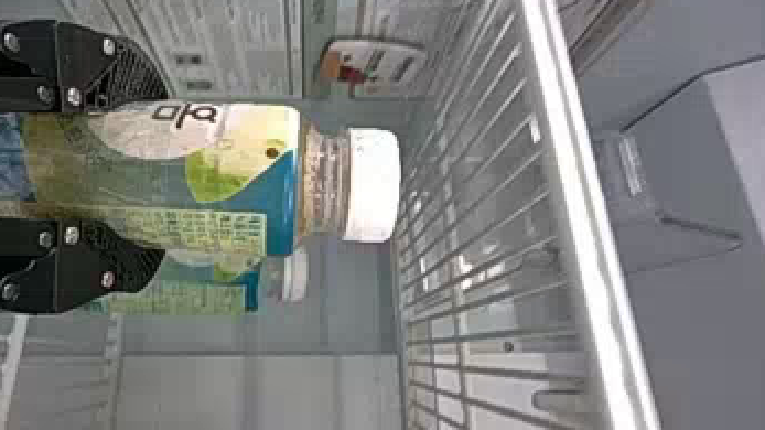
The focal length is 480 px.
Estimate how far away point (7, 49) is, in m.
0.118
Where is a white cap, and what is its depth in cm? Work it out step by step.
Position in the image: (373, 144)
Endpoints: (371, 242), (376, 131)
Apparent span = √((376 − 371)² + (242 − 131)²) = 111 px
Real span ≈ 3.8 cm
Depth = focal length × real span ÷ apparent span = 480 × 3.8 ÷ 111 = 16.4 cm
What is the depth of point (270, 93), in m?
0.379
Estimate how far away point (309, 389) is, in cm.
44.3
